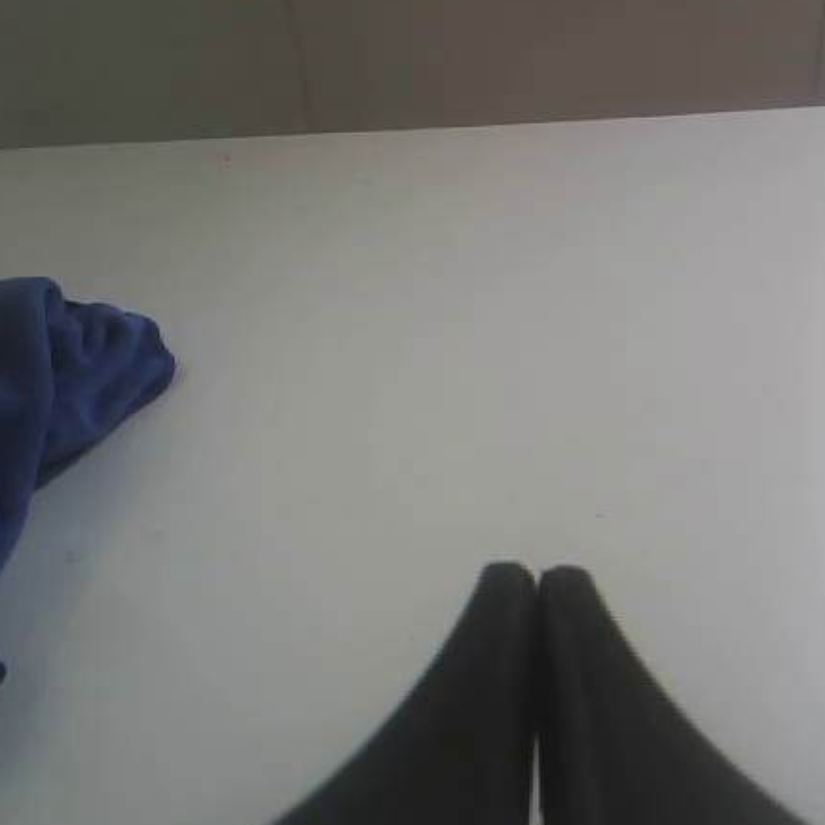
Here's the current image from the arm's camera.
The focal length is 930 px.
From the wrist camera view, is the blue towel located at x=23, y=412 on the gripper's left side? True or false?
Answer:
true
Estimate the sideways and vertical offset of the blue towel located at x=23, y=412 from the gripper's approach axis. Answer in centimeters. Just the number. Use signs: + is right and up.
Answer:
[-20.1, -7.0]
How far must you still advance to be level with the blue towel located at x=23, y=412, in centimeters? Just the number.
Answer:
25.3
